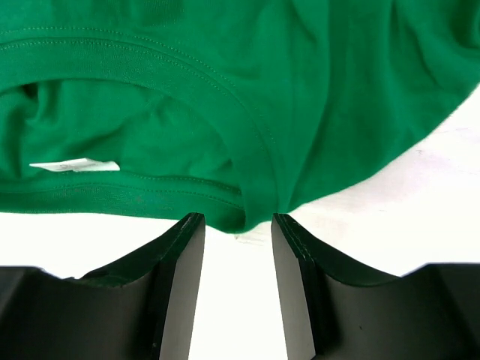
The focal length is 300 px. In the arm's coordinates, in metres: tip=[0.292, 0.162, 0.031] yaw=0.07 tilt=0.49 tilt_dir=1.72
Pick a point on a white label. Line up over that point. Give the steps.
White label: at (79, 165)
Where the gripper would land: (239, 200)
Gap right in the image ≈ -0.095 m
Gap up in the image ≈ 0.020 m
Image right, in the arm's axes = (cos(yaw), sin(yaw)) = (cos(0.07), sin(0.07)) = (0.998, 0.070)
Image up, in the arm's axes = (-sin(yaw), cos(yaw)) = (-0.070, 0.998)
Move = gap right × image right + gap up × image up = -0.095 × (0.998, 0.070) + 0.020 × (-0.070, 0.998) = (-0.096, 0.013) m
Target = tip + move = (0.292, 0.162) + (-0.096, 0.013) = (0.196, 0.175) m
Distance to move = √((-0.096)² + 0.013²) = 0.097 m
Lined up before the move (within 0.02 m)? 0.097 ≥ 0.02, so no
